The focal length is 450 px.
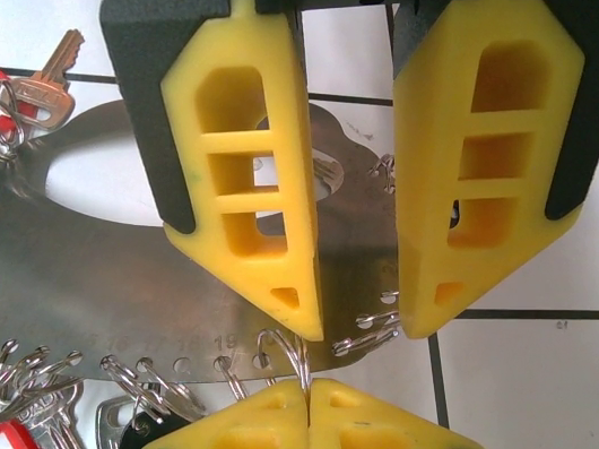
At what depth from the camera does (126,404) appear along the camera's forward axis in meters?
0.140

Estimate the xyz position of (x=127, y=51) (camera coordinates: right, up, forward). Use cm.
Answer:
(-2.5, 2.5, 6.6)

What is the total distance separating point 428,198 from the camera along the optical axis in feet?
0.243

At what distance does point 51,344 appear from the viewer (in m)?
0.135

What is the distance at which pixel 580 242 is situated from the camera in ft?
0.637

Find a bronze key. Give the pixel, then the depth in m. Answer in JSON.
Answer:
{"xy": [38, 80], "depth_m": 0.187}

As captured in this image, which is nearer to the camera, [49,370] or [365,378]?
[49,370]

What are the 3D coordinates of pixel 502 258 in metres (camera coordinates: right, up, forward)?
(0.036, -0.006, 0.079)

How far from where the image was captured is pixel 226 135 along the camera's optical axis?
7.1 cm

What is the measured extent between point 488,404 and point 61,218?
169 millimetres

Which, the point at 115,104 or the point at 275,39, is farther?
the point at 115,104

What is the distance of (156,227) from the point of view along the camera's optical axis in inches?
6.47

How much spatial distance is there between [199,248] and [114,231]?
0.310 ft

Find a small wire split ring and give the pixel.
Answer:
[298,357]

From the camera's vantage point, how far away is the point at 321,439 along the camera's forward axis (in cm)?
6.5

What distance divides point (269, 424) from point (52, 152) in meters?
0.150

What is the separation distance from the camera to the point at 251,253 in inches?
3.28

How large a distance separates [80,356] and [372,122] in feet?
0.491

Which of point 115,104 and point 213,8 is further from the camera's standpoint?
point 115,104
